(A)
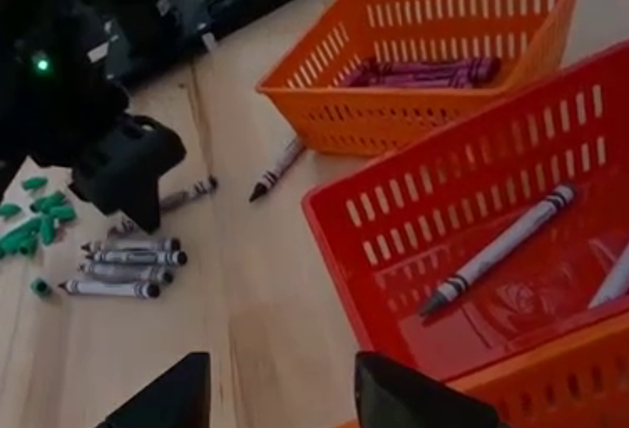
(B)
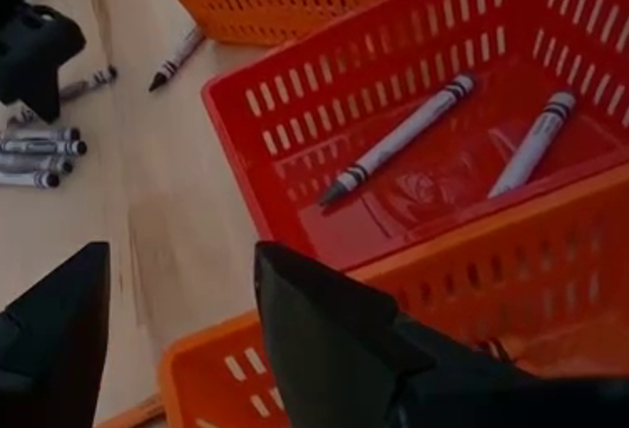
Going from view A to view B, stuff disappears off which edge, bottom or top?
top
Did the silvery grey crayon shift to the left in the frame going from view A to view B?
yes
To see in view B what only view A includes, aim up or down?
up
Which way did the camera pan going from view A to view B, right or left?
right
